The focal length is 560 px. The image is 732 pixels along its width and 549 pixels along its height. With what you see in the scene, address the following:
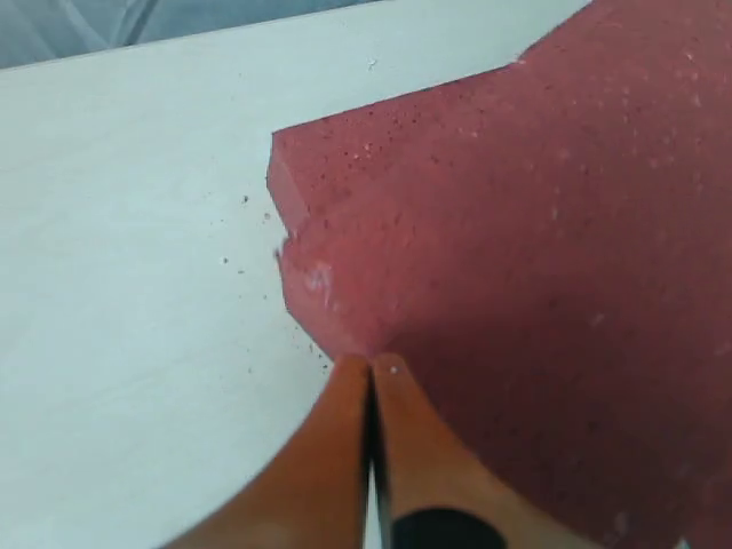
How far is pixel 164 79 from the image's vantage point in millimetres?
267

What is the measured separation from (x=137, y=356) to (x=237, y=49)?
0.155 meters

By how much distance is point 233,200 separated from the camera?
25.5cm

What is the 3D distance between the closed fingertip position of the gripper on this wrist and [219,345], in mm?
130

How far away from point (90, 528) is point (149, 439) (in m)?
0.034

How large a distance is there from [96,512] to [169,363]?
57 millimetres

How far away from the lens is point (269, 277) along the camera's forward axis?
0.813 ft

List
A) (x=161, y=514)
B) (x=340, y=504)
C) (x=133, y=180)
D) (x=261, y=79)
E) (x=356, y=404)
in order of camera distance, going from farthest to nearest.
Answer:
(x=261, y=79)
(x=133, y=180)
(x=161, y=514)
(x=356, y=404)
(x=340, y=504)

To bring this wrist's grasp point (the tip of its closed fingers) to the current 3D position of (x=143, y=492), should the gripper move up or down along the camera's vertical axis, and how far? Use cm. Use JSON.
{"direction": "down", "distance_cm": 5.8}

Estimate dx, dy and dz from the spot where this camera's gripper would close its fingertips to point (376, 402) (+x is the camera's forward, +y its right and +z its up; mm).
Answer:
(-24, 0, 6)

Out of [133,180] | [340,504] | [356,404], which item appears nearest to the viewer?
[340,504]

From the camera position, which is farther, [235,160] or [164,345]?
[235,160]

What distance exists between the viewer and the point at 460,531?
0.060 m

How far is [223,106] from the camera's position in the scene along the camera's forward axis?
270 mm

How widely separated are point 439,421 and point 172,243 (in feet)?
0.602

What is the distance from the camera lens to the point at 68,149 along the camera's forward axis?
24.5cm

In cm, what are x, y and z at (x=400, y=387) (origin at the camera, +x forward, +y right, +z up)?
(9.9, 0.6, -2.4)

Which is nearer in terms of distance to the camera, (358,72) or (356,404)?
(356,404)

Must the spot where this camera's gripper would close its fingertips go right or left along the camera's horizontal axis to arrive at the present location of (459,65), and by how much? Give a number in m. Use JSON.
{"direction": "right", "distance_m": 0.051}

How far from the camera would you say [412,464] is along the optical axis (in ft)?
0.248

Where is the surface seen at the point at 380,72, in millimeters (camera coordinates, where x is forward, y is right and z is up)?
(299, 8, 93)

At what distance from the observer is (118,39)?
11.21 inches

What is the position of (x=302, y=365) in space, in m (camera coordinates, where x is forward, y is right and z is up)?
(0.239, -0.026, -0.049)

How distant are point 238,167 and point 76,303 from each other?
0.292 ft

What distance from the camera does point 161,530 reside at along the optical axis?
0.208m

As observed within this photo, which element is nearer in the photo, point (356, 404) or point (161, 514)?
point (356, 404)
